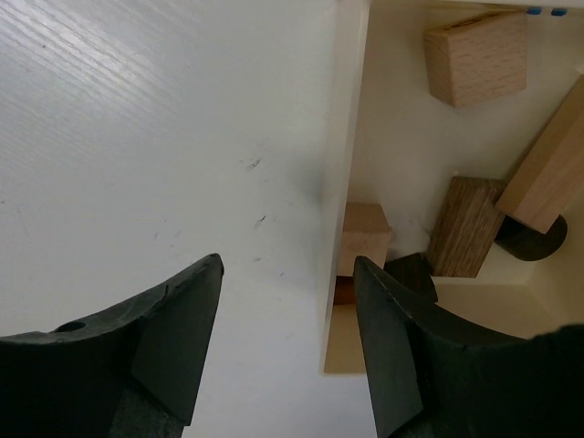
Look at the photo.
(1) If someone pokes the right side of the smaller pale block at 366,237 from the camera's perspective, does it slide closer or farther with respect to the light tan cube at 475,55?
Solution: farther
(2) Shifting the smaller pale block at 366,237 which way, left or right in the camera view, would widen the horizontal gap between it and the tan block at 548,178?
Solution: left
(3) Scanning this photo from top to bottom, which do you reach first, the smaller pale block at 366,237 or the light tan cube at 475,55?
Solution: the light tan cube
